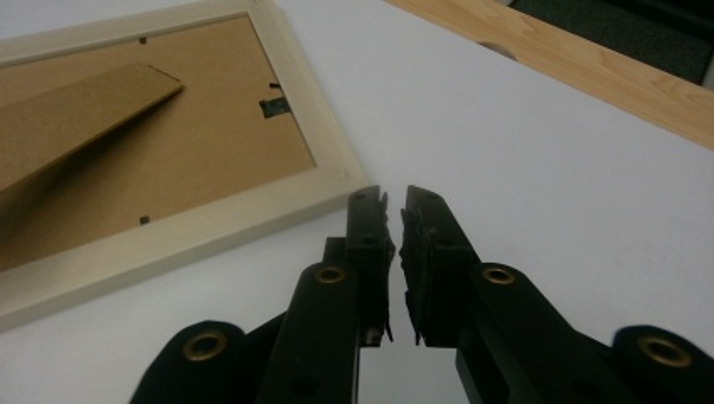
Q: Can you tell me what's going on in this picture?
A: A black two-fingered gripper reaches over a white surface where a pale wooden picture frame lies with its brown back facing up.
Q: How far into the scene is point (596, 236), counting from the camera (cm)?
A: 22.6
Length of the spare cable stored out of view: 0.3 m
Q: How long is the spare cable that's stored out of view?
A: The spare cable is 0.3 m long.
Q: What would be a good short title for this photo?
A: Gripper beside a face-down picture frame
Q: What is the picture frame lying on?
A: A white surface
